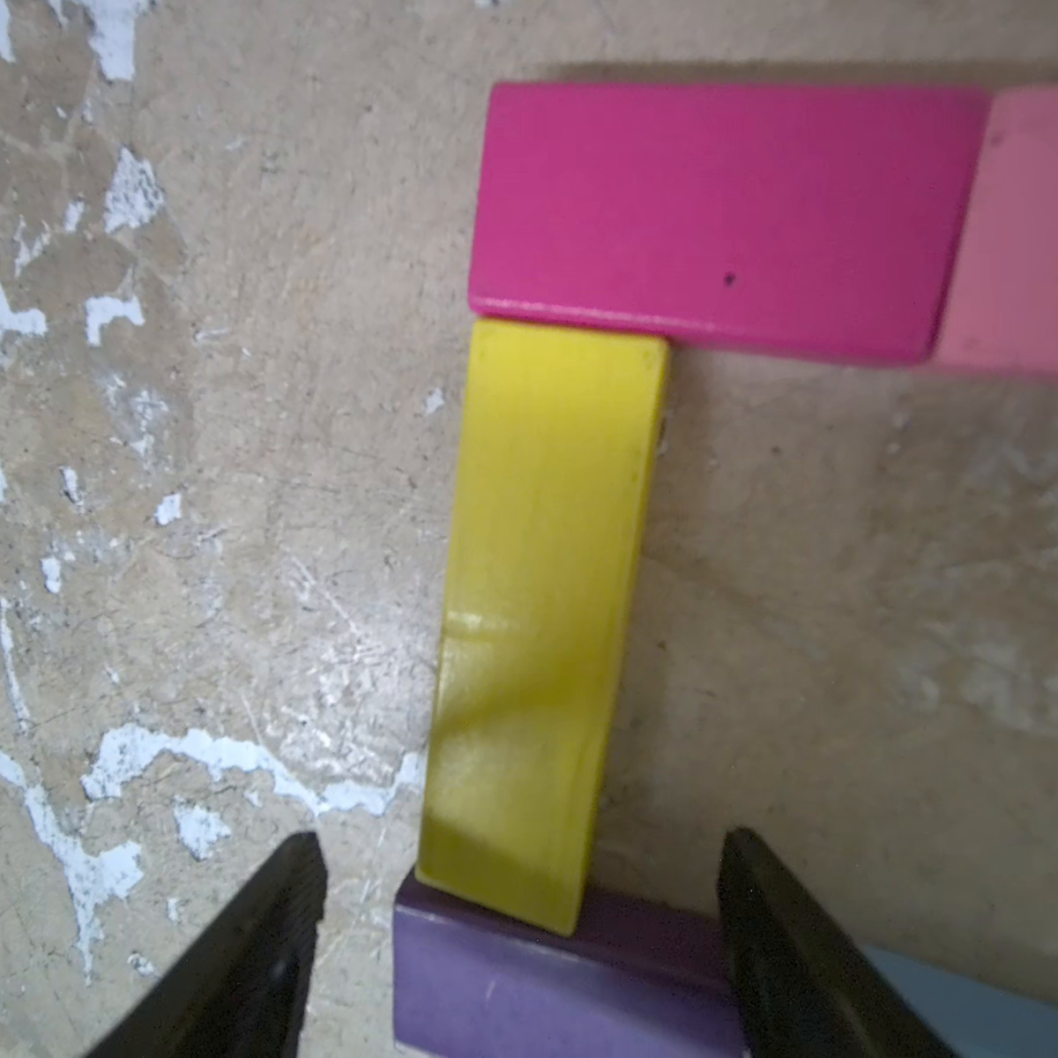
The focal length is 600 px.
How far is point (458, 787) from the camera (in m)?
0.10
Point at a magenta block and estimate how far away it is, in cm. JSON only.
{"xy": [715, 212], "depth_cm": 7.6}
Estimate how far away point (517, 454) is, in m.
0.09
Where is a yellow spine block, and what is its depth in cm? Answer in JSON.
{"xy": [541, 622], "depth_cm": 9.1}
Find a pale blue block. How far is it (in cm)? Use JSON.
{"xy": [1002, 1007], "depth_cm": 9.1}
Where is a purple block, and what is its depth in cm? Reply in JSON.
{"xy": [554, 979], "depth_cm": 9.9}
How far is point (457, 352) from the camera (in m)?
0.10
